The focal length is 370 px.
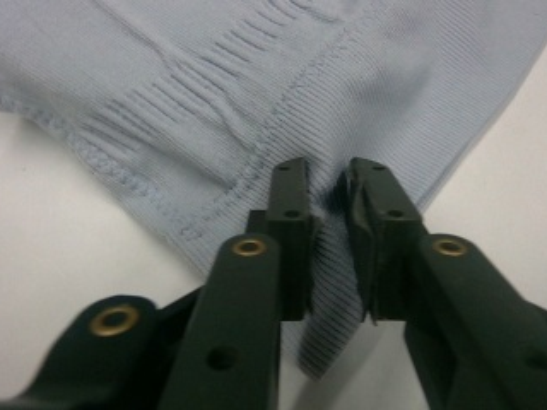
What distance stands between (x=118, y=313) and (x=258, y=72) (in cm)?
7.8

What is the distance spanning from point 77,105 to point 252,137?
51mm

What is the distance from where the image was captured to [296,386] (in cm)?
9.0

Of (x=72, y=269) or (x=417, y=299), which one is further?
(x=72, y=269)

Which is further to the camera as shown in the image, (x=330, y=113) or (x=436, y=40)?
(x=436, y=40)

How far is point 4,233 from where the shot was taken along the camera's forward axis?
12.1cm

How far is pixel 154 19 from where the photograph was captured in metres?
0.120

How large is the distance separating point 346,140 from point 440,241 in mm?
47

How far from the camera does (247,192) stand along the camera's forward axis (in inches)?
4.12

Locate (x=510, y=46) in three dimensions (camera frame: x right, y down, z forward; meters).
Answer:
(0.088, -0.059, 0.131)

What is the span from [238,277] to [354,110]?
0.067m

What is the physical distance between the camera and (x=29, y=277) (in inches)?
4.49

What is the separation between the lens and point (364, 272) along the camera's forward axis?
0.086 m

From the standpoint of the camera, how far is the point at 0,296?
112 millimetres

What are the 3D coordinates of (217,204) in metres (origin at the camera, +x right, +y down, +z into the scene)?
(-0.015, 0.000, 0.104)

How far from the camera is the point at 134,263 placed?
113 mm

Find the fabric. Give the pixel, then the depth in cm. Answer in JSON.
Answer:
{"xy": [240, 77], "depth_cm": 11.2}
